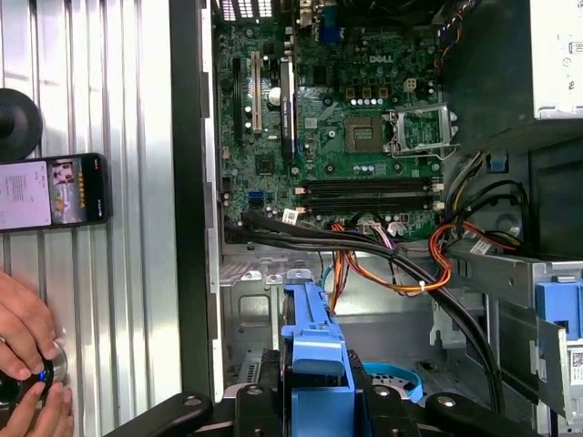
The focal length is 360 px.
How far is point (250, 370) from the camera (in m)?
0.378
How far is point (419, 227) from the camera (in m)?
0.402
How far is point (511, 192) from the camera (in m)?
0.411
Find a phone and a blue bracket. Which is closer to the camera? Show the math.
Phone: at (56, 191), depth ≈ 39.8 cm
Blue bracket: at (322, 410), depth ≈ 11.5 cm
Depths: 11.5 < 39.8
Closer: blue bracket
